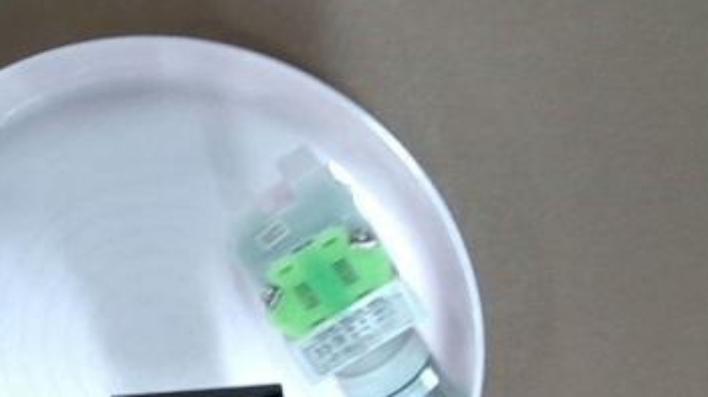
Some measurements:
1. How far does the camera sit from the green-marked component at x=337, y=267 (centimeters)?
Approximately 20.3 cm
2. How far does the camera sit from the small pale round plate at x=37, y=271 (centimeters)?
Approximately 23.2 cm
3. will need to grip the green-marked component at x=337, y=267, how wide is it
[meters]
Approximately 0.020 m
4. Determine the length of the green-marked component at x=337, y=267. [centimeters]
Approximately 3.4 cm
